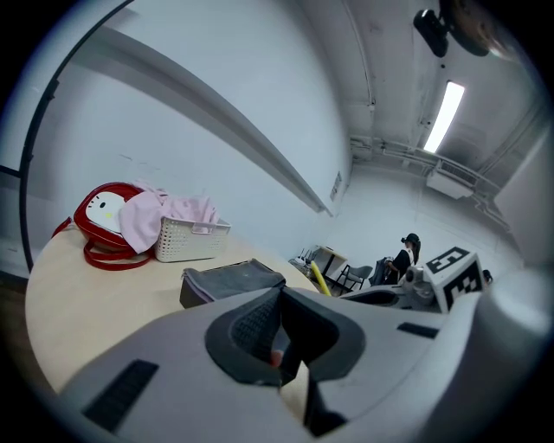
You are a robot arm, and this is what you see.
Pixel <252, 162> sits 3 ft from the camera.
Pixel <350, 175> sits 10 ft from the camera.
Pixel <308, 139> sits 4 ft from the camera.
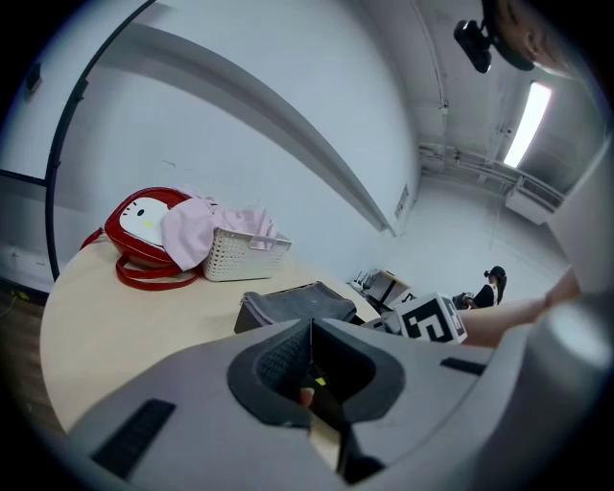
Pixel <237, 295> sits 1 ft from the camera.
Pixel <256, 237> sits 1 ft from the camera.
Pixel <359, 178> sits 4 ft from the camera.
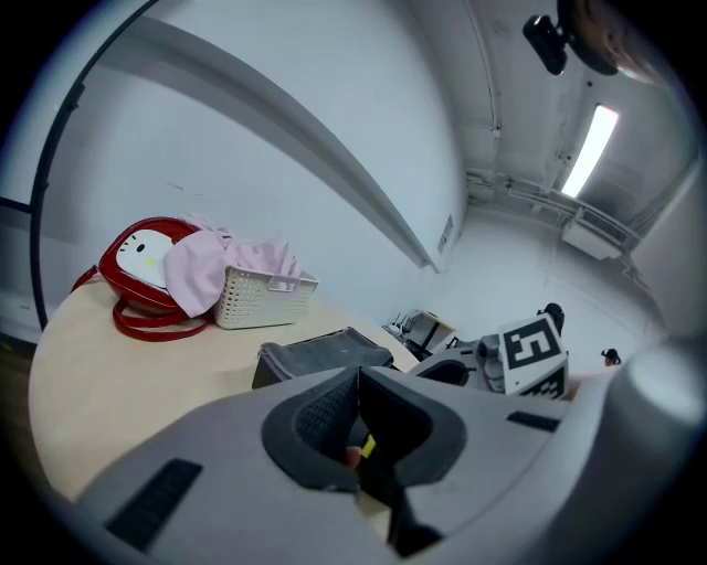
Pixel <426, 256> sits 7 ft from the camera.
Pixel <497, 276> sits 7 ft from the camera.
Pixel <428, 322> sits 9 ft from the camera.
